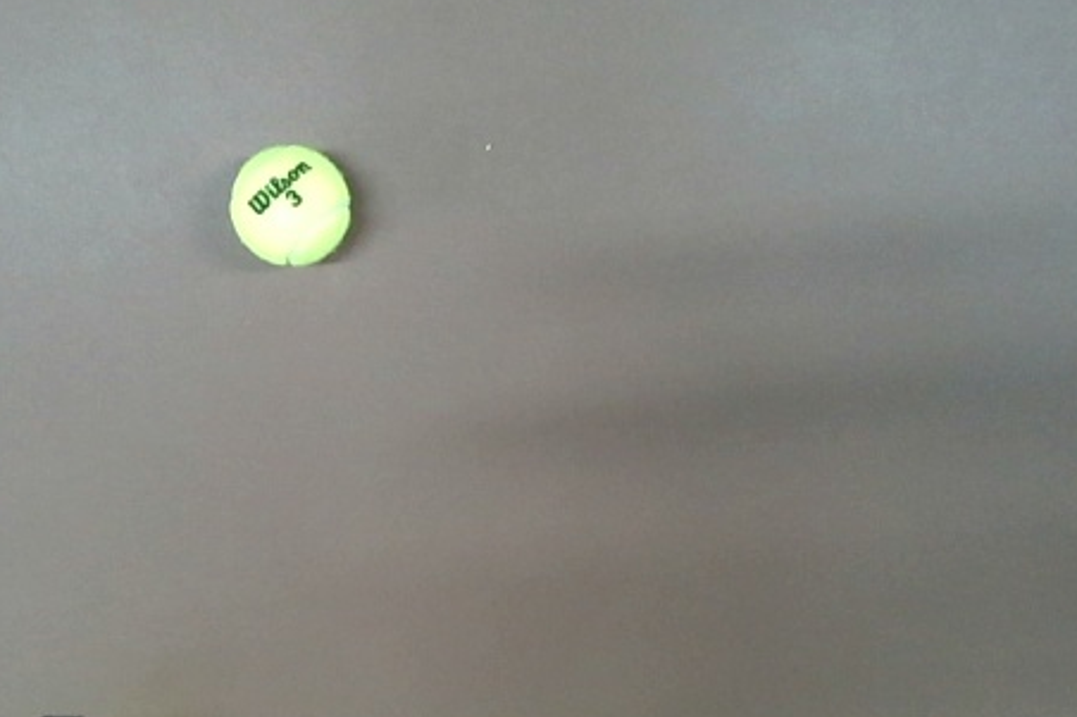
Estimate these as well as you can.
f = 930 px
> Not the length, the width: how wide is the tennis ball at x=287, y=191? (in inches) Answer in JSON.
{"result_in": 2.6}
